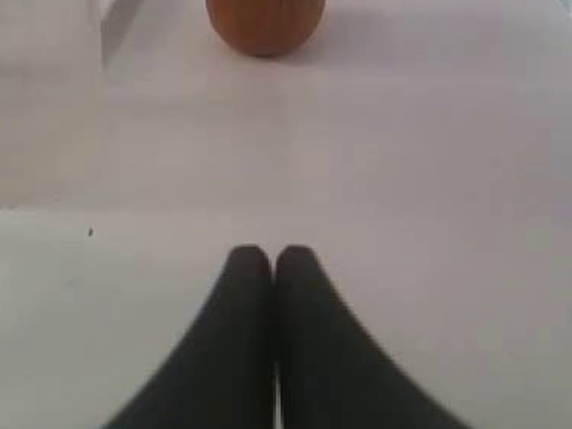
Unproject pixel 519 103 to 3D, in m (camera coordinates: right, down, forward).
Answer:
(0.139, -0.067, 0.455)

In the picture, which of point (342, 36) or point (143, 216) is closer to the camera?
point (143, 216)

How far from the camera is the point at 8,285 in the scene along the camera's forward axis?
1.054 ft

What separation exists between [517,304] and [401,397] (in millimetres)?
275

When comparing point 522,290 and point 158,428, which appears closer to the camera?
point 158,428

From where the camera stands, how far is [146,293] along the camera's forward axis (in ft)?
1.068

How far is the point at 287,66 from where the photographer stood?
1.527 feet

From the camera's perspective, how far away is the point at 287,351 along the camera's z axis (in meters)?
0.095

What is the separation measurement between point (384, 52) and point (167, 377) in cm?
43.2

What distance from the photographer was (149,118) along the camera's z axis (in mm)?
415

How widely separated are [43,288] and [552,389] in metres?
0.208

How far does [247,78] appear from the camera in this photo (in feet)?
1.483

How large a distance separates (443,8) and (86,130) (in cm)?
29.1

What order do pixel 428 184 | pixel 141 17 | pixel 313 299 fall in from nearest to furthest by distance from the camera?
pixel 313 299
pixel 428 184
pixel 141 17

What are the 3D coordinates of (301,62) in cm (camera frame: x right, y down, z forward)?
(1.0, -9.6, 47.1)

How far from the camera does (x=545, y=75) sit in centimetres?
48.1

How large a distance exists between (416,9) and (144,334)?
33.3 cm

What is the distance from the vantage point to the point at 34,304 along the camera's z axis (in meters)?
0.316

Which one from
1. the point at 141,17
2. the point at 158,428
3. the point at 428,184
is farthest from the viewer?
the point at 141,17

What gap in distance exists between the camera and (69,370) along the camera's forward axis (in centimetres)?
29.5

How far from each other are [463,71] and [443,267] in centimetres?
17.4

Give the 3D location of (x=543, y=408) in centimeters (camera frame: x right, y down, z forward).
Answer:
(9.7, 7.2, 30.3)
